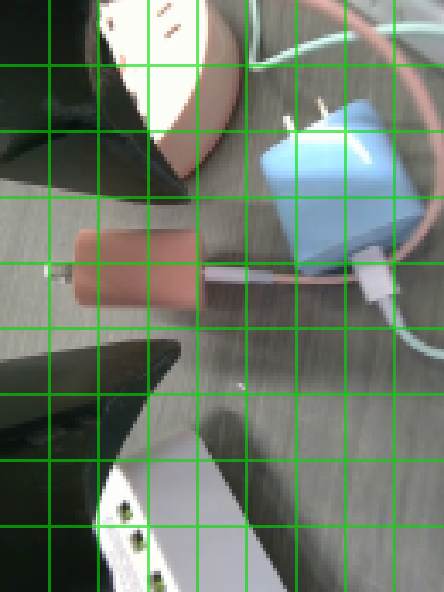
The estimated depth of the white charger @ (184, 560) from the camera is 0.120 meters.
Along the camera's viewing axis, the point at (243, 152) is 0.170 meters out.
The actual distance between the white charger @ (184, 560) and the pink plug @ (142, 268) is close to 0.090 meters.
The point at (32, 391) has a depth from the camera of 0.080 meters.
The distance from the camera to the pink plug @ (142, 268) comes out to 0.135 meters.
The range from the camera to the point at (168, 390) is 0.177 meters.
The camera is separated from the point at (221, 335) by 0.167 meters.
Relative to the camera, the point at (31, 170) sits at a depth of 0.105 meters.
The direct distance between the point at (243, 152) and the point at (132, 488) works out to 0.135 meters.
